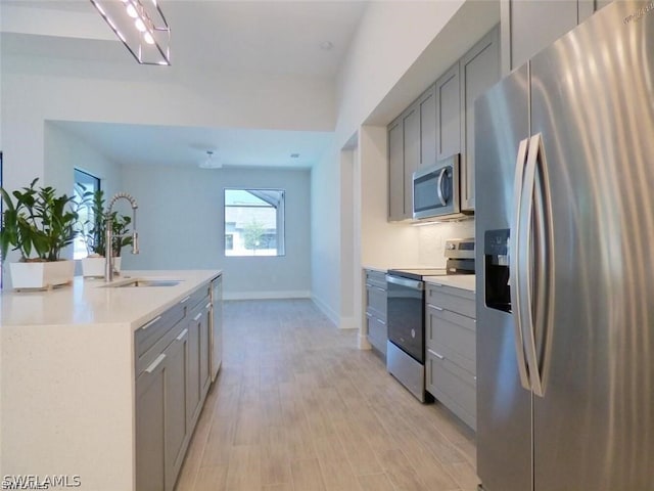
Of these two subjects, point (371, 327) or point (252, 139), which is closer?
point (371, 327)

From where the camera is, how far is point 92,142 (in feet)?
18.3

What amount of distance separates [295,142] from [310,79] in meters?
0.96

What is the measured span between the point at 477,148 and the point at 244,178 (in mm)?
6564

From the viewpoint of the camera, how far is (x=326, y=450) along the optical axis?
2.01m

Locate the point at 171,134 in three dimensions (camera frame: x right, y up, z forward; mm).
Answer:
(-2261, 1609, 5203)

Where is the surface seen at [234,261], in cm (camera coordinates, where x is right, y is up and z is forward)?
(-196, -34, 761)

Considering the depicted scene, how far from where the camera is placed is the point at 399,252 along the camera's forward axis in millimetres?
4039

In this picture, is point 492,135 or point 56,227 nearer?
point 492,135

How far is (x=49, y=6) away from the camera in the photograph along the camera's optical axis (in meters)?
3.74

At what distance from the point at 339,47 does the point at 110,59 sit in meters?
2.94

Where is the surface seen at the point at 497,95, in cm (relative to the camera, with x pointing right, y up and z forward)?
(68, 60, 143)

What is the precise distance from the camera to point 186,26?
3.94 metres

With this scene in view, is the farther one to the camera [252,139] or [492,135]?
[252,139]

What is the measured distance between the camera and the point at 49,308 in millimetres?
1290

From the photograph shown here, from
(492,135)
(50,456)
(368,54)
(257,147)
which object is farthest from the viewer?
(257,147)

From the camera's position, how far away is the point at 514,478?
52.3 inches

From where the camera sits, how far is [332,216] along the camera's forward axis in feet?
18.0

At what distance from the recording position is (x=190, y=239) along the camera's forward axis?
7.45 metres

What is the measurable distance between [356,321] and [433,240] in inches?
71.5

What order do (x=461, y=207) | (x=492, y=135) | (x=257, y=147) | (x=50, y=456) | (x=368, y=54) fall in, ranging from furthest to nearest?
(x=257, y=147) > (x=368, y=54) > (x=461, y=207) > (x=492, y=135) > (x=50, y=456)

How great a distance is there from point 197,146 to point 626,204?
5.93 meters

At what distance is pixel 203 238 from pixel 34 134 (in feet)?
11.2
